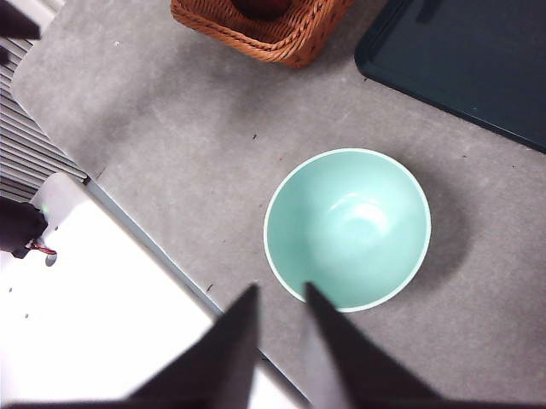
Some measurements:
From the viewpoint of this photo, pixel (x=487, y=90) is 12.3in away.
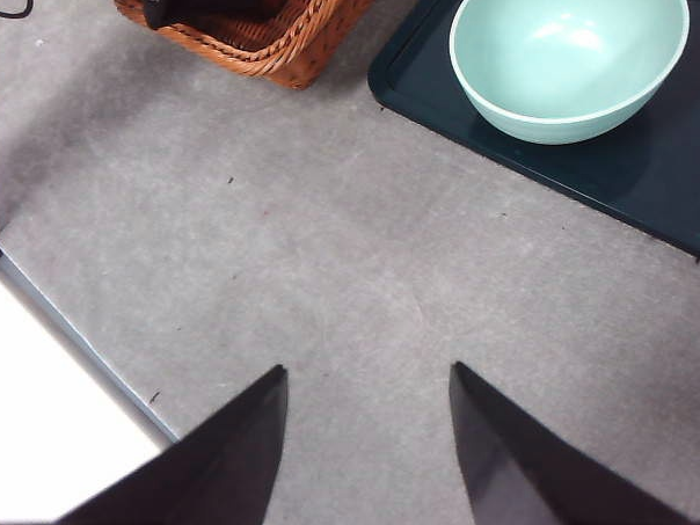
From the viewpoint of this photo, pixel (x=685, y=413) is 9.8in away.
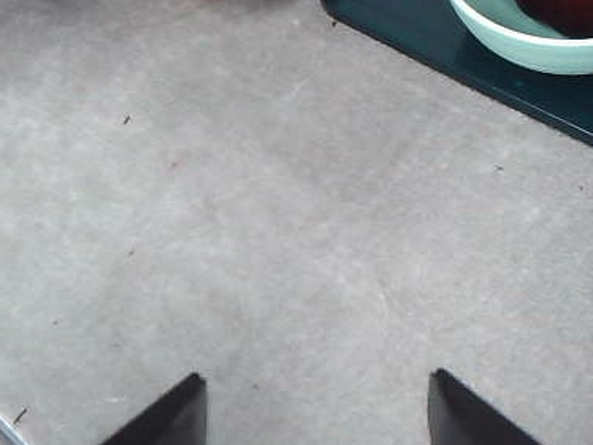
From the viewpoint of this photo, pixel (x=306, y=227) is 13.1in away.
